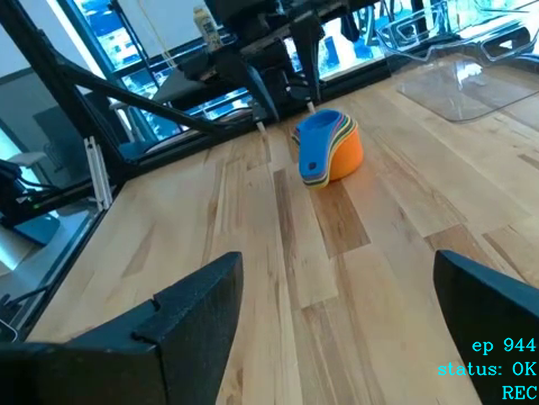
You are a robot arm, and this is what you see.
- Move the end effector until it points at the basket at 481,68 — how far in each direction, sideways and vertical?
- right by 20.7 cm and up by 5.6 cm
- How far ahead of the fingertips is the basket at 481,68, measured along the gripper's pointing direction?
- 39.2 cm
